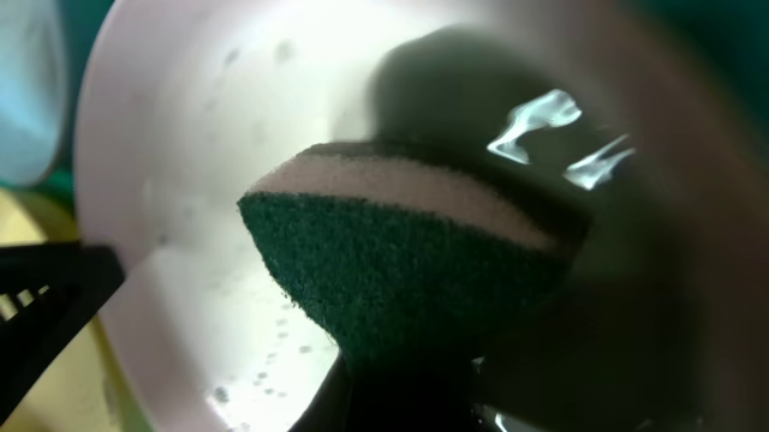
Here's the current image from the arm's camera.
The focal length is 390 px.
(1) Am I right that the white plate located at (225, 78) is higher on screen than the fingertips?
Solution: Yes.
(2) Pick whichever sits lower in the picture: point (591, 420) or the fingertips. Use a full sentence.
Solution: In the picture, point (591, 420) appears lower than the fingertips.
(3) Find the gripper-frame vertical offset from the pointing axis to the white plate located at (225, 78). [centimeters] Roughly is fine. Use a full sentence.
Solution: The gripper's vertical error to the white plate located at (225, 78), expressed in its own frame, is 6 cm up.
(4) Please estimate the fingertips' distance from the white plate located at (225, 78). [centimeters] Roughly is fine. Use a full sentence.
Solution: The straight-line distance between the gripper tips and the white plate located at (225, 78) is 8 cm.
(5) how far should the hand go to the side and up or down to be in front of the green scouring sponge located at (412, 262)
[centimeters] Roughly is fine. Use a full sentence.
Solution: You point straight at the green scouring sponge located at (412, 262) after moving 1 cm right and 4 cm up.
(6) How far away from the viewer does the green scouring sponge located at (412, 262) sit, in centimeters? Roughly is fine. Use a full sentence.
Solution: The distance between the lens and the green scouring sponge located at (412, 262) is 6 cm.
